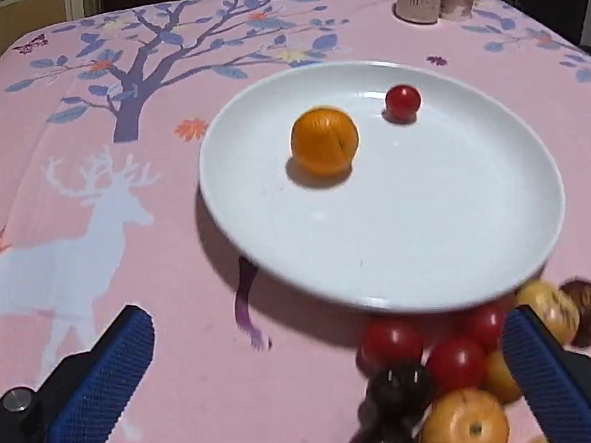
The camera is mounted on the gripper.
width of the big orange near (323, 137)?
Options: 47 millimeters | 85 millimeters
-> 47 millimeters
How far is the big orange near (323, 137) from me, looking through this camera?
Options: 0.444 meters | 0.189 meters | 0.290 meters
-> 0.290 meters
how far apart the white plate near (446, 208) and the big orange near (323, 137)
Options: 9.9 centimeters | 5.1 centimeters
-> 9.9 centimeters
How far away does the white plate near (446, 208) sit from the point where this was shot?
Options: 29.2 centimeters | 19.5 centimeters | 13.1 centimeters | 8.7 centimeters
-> 29.2 centimeters
